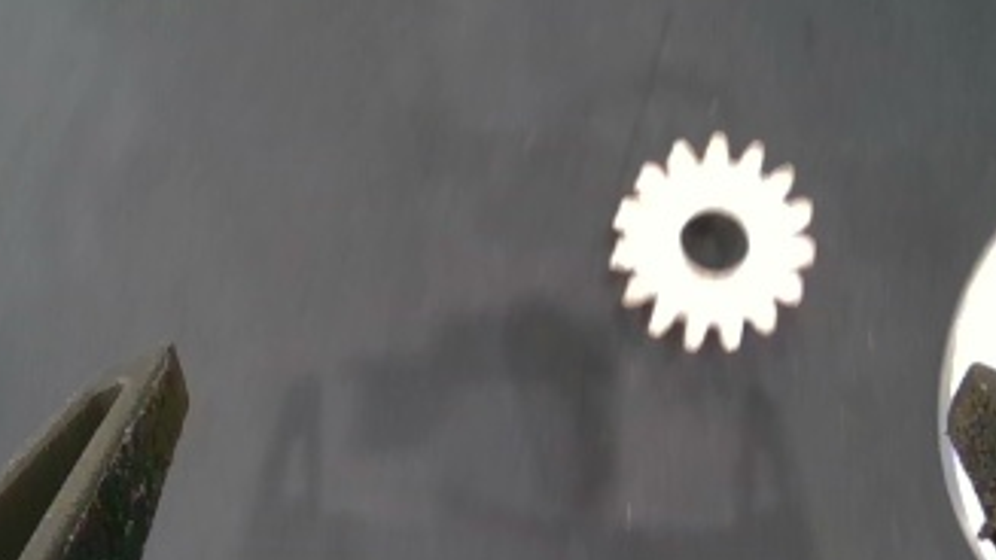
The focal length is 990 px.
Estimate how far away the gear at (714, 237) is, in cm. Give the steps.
Real size ≈ 4.4 cm
Edges: (714, 135), (714, 327)
Apparent size = 327 - 135 = 192 px
Depth = focal length × real size / apparent size = 990 × 4.4 / 192 = 22.7 cm
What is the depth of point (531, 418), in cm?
23.4
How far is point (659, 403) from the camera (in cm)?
23.4
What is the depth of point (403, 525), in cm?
23.6
